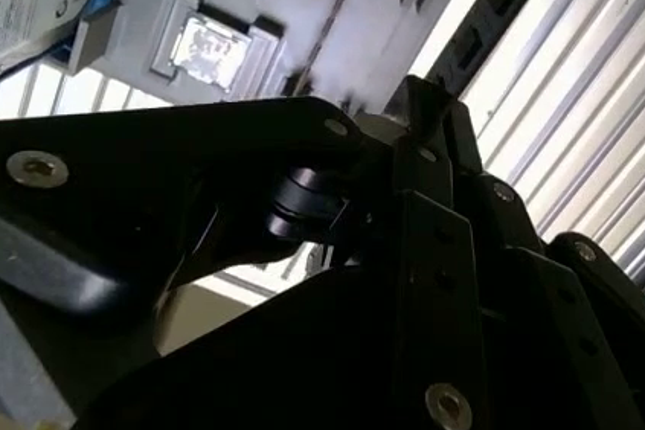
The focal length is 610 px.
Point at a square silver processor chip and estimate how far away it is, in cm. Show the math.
Position in the image: (211, 51)
Edges: (179, 38), (242, 67)
Span in the image = sqrt((242 - 179)^2 + (67 - 38)^2) = 69 px
Real span ≈ 3.7 cm
Distance = focal length * real span / span in the image = 610 * 3.7 / 69 = 32.7 cm
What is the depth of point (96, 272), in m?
0.065
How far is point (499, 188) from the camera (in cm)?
12.5
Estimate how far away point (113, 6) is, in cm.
32.5
